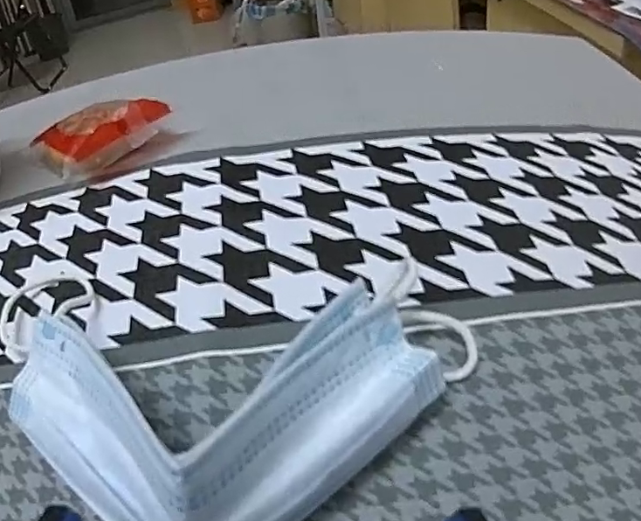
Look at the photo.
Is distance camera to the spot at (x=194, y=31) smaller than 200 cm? Nope
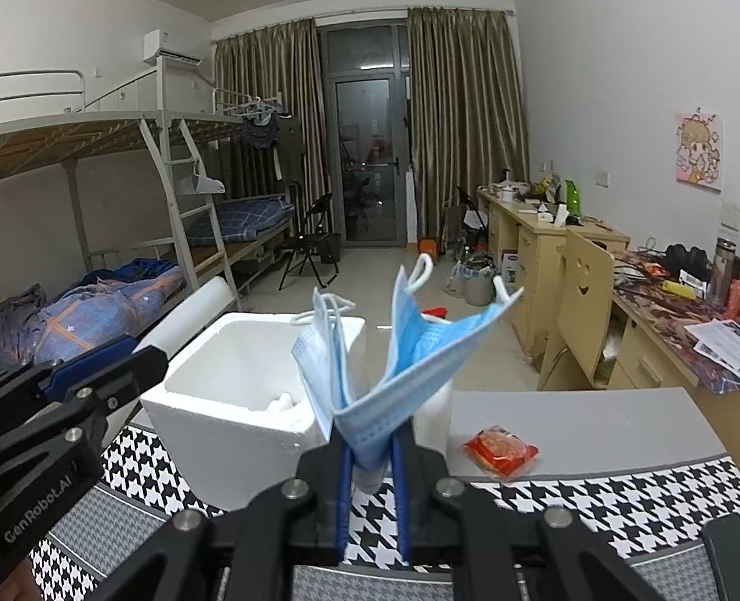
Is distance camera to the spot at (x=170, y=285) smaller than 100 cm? Nope
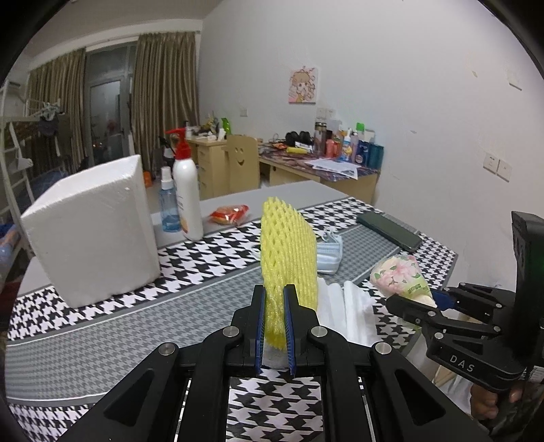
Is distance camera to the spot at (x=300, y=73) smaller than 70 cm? Nope
